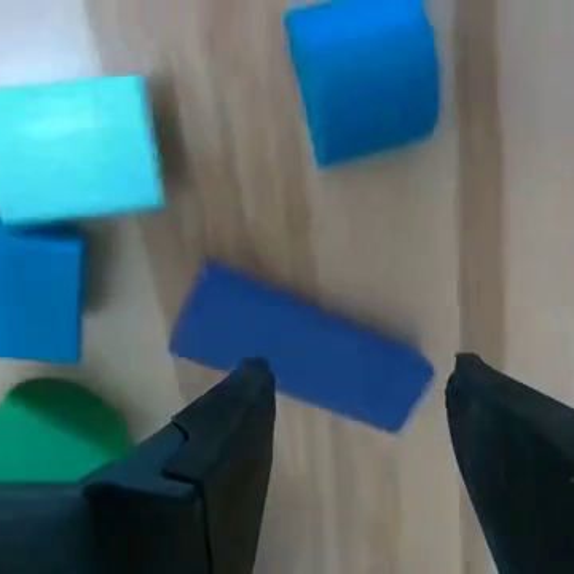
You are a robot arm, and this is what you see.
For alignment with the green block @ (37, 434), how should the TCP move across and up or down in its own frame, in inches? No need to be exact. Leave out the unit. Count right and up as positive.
(-3, -1)
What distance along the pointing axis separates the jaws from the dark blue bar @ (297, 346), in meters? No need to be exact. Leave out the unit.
0.04
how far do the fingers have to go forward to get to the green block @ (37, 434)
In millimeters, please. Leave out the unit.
14
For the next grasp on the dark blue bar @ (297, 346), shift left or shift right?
left
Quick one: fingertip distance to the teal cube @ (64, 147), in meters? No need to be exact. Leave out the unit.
0.08
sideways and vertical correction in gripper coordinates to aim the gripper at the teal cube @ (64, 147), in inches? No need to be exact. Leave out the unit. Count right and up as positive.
(-2, 2)
